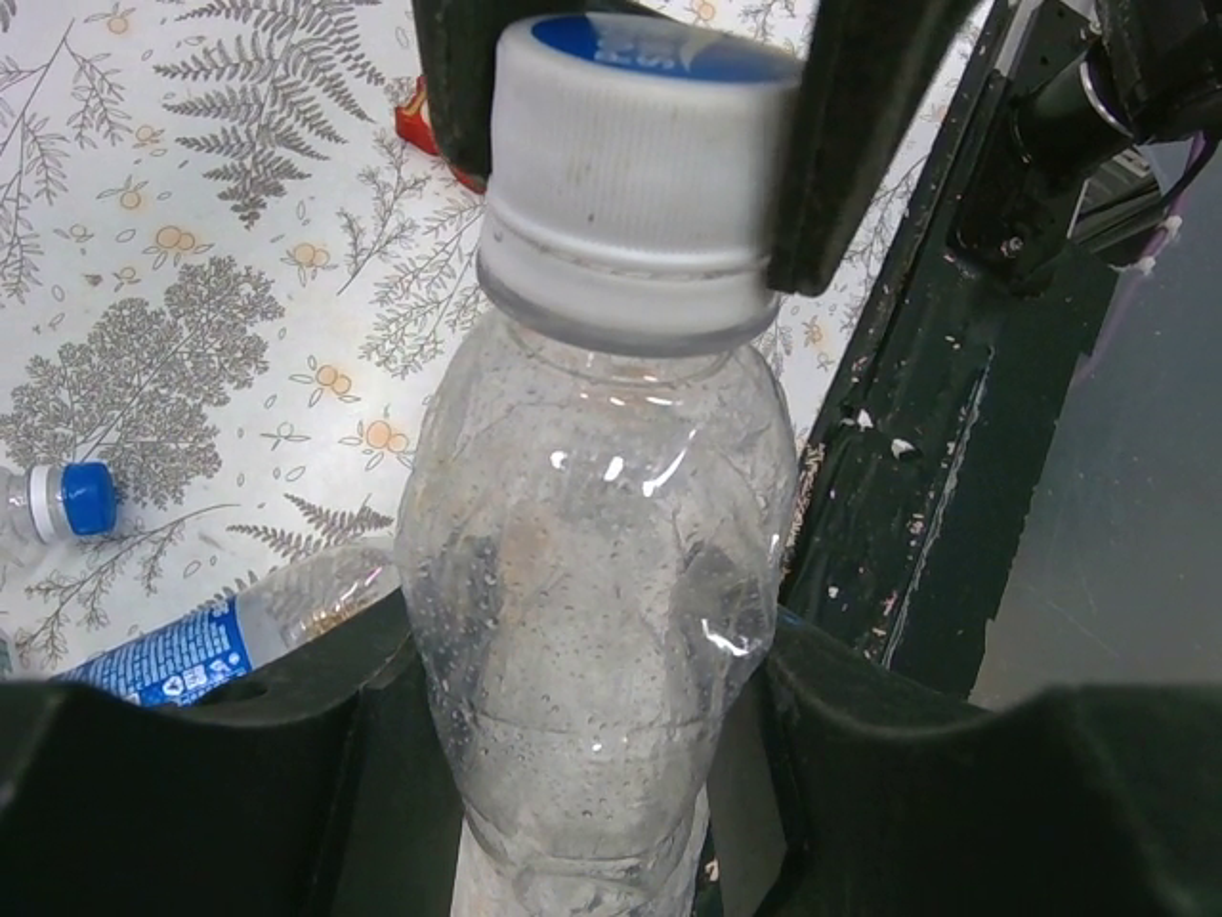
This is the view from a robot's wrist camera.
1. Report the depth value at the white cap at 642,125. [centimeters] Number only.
5.9
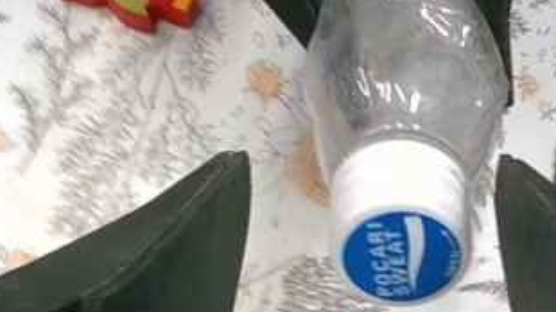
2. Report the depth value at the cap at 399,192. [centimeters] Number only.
14.0
